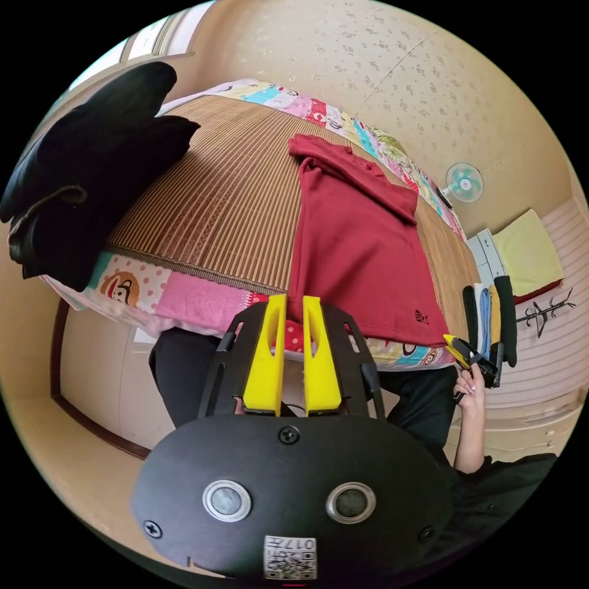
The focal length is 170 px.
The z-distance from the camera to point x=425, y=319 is 41.0 centimetres.
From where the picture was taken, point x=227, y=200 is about 29.4 centimetres away.
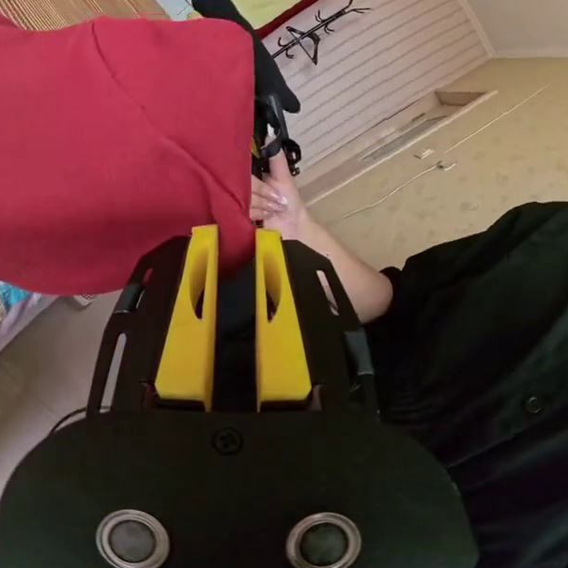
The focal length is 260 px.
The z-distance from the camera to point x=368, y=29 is 187.1 centimetres.
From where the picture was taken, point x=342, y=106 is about 244.1 centimetres away.
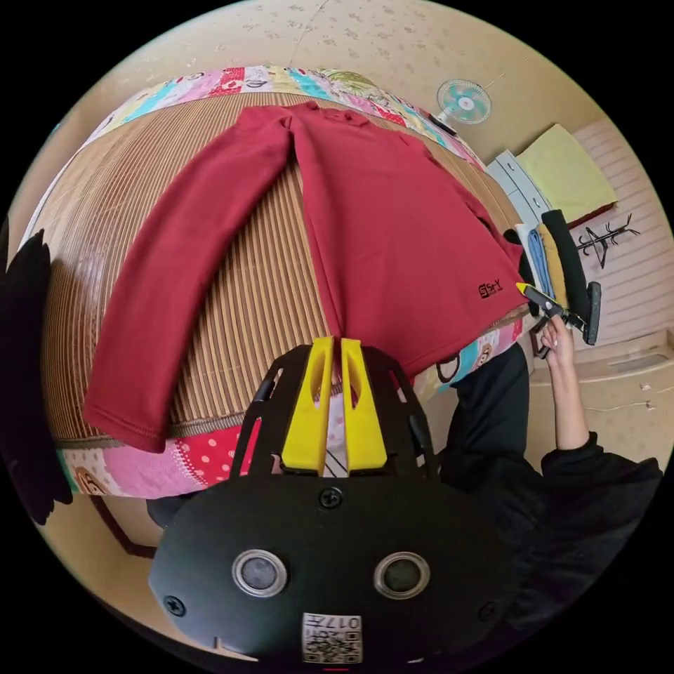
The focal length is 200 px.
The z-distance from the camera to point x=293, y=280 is 23.2 centimetres.
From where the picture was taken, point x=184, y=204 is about 16.5 centimetres away.
